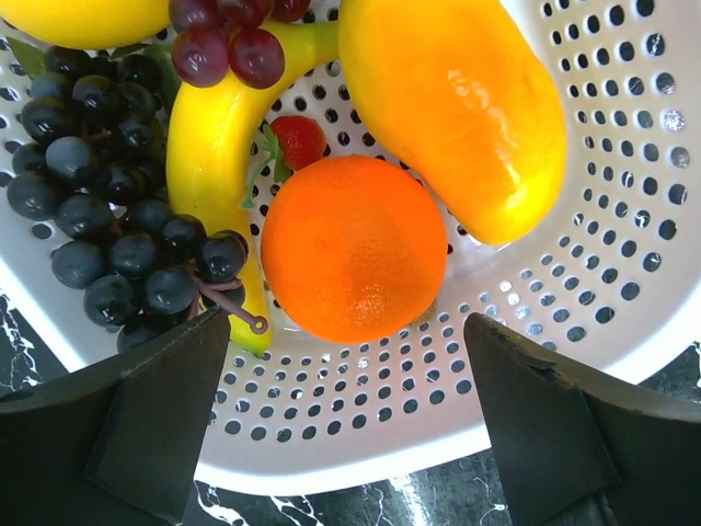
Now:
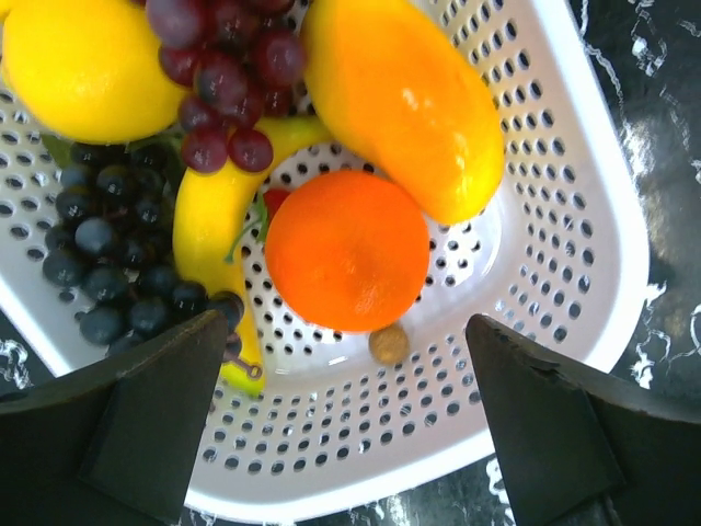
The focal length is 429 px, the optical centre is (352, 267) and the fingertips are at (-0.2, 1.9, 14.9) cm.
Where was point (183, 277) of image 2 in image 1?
[177, 213]
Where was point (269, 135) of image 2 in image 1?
[280, 38]
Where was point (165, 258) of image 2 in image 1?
[158, 192]
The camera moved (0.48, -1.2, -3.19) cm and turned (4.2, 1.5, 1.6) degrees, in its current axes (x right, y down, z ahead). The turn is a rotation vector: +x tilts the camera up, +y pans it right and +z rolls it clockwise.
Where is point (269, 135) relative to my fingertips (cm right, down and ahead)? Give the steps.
In image 1: (280, 38)
Lens distortion: small
With the camera's turn undone = (280, 38) rotated by (-4.2, -1.5, -1.6) degrees = (265, 78)
Shift in y = 78 − 135 = -57 px
Pixels from centre = 78 − 267 = -189 px
Depth = (focal length × move down − pixels from centre × move ahead) / shift = (429 × (-1.2) − (-189) × (-3.19)) / (-57) = (-514.8 − 602.91) / (-57) = -1117.71 / (-57) = 19.6 cm
Right of the camera = (x − centre x) × depth / focal length = (269 − 352) × 19.6 / 429 = -3.8 cm
Down from the camera = (y − centre y) × depth / focal length = (135 − 267) × 19.6 / 429 = -6.0 cm
Offset = (right, down, depth) − fingertips = (-3.8, -6.0, 19.6) − (-0.2, 1.9, 14.9) = (-3.6, -7.9, 4.7) cm
Between the fingers? no
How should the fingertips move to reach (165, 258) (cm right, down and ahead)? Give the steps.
In image 1: (158, 192)
Lens distortion: small
With the camera's turn undone = (158, 192) rotated by (-4.2, -1.5, -1.6) degrees = (145, 229)
Shift in y = 229 − 258 = -29 px
Pixels from centre = 229 − 267 = -38 px
Depth = (focal length × move down − pixels from centre × move ahead) / shift = (429 × (-1.2) − (-38) × (-3.19)) / (-29) = (-514.8 − 121.22) / (-29) = -636.02 / (-29) = 21.9 cm
Right of the camera = (x − centre x) × depth / focal length = (165 − 352) × 21.9 / 429 = -9.5 cm
Down from the camera = (y − centre y) × depth / focal length = (258 − 267) × 21.9 / 429 = -0.5 cm
Offset = (right, down, depth) − fingertips = (-9.5, -0.5, 21.9) − (-0.2, 1.9, 14.9) = (-9.3, -2.4, 7.0) cm
Between the fingers? no
